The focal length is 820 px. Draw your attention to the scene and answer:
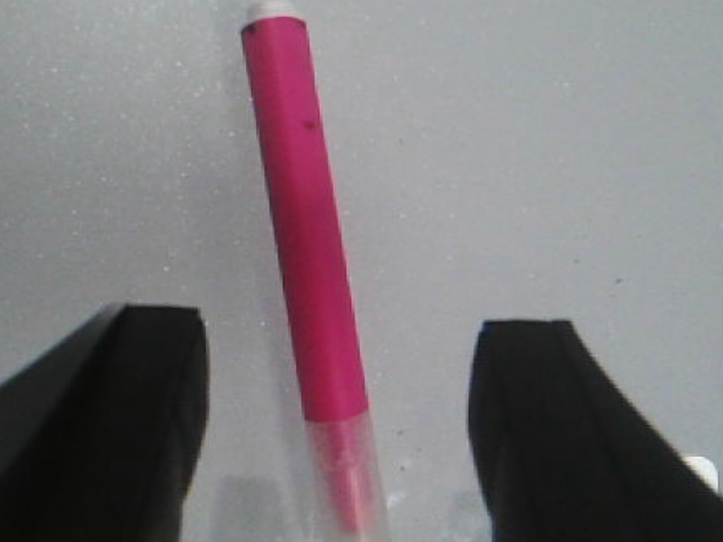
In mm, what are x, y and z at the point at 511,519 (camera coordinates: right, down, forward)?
(16, 26, 92)

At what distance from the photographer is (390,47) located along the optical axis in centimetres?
20.0

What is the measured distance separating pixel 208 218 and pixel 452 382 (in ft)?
0.23

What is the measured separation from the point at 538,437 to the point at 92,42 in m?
0.15

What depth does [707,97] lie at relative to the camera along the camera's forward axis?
0.685 ft

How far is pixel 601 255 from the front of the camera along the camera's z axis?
8.13 inches

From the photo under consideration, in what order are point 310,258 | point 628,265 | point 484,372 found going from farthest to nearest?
point 628,265, point 310,258, point 484,372

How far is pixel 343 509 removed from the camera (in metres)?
0.20

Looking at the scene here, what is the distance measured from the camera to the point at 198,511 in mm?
198

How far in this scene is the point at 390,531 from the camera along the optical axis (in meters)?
0.20

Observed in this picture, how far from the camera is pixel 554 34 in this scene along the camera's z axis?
0.671 ft

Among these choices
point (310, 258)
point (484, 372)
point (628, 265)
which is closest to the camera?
point (484, 372)

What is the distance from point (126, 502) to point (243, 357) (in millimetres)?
114

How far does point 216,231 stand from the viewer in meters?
0.20

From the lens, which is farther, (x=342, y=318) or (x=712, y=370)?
(x=712, y=370)

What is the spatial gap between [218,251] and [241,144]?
2.6cm

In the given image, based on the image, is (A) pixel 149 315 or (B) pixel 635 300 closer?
(A) pixel 149 315

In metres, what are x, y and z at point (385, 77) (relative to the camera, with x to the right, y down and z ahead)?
(0.006, -0.048, 0.200)

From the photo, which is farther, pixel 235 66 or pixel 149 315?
pixel 235 66

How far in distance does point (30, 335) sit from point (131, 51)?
0.07 meters

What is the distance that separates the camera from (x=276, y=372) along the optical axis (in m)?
0.20

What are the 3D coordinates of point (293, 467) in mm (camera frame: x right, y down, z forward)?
(-16, 46, 200)

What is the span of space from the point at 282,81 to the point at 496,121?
0.06 metres
